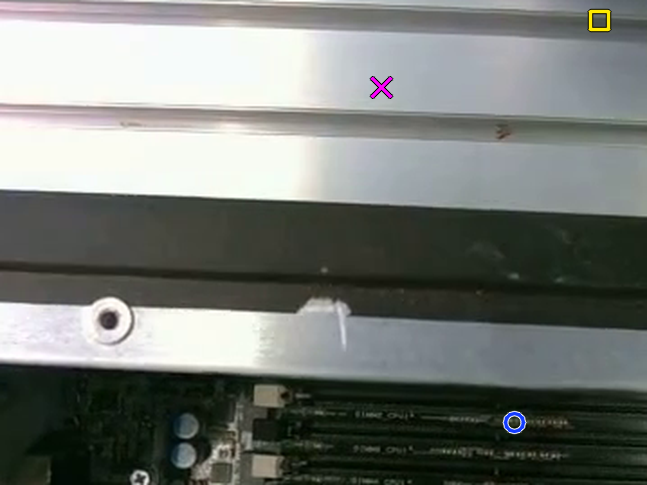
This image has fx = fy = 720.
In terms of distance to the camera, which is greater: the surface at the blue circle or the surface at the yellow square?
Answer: The surface at the yellow square
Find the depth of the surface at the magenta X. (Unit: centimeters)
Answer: Roughly 26.5cm
